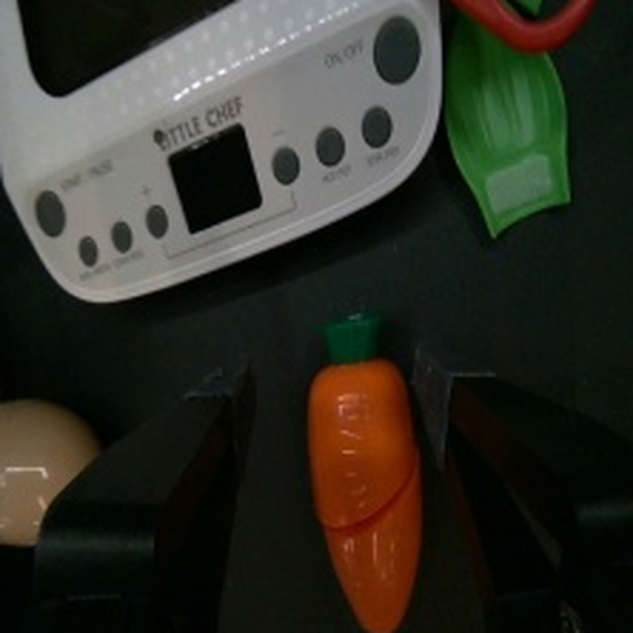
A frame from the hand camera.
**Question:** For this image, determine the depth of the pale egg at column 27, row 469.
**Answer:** 16.1cm.

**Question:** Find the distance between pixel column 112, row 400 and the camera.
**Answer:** 19.1cm.

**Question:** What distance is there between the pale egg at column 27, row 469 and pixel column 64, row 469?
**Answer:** 1.3cm.

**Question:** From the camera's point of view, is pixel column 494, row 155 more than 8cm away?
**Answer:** Yes.

